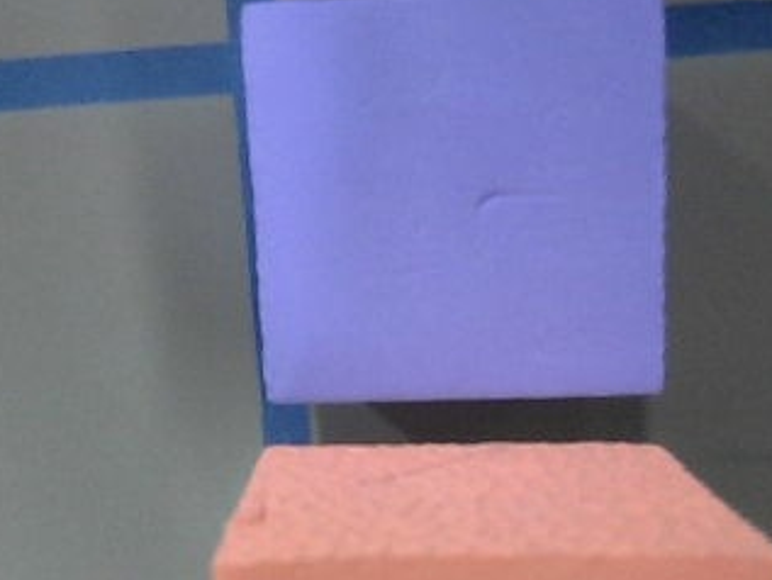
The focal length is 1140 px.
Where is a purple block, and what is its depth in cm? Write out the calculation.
Pixel: (456, 149)
Endpoints: (256, 202), (662, 188)
Size in the image = sqrt((662 - 256)^2 + (202 - 188)^2) = 406 px
Actual size ≈ 5.9 cm
Depth = focal length * actual size / size in the image = 1140 * 5.9 / 406 = 16.6 cm
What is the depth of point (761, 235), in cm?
22.5
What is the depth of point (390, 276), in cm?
16.7
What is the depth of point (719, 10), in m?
0.22
